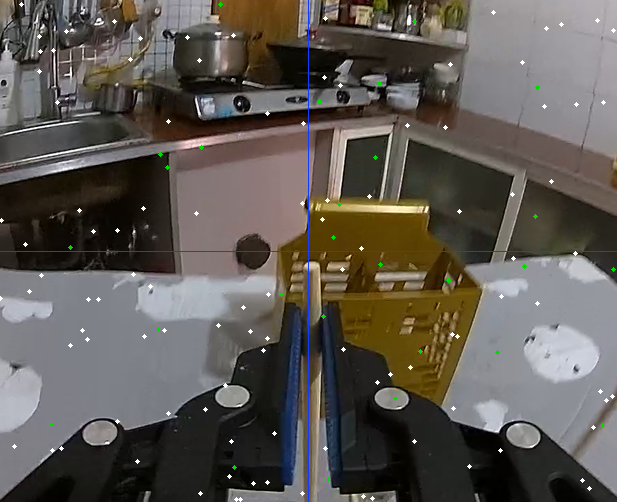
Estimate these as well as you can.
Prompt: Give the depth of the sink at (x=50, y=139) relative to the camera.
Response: 0.967 meters

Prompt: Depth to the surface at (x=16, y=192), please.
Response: 0.848 meters

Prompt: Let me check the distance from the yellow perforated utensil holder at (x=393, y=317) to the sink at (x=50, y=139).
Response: 1.067 meters

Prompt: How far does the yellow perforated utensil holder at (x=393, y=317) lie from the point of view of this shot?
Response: 0.300 meters

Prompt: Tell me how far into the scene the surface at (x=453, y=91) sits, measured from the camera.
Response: 1.843 meters

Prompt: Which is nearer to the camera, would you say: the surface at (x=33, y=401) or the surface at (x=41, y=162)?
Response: the surface at (x=33, y=401)

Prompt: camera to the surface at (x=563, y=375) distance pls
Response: 0.388 meters

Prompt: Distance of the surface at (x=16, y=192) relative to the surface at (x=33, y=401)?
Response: 0.771 meters

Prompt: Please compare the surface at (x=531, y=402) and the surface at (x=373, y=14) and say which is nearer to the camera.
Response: the surface at (x=531, y=402)

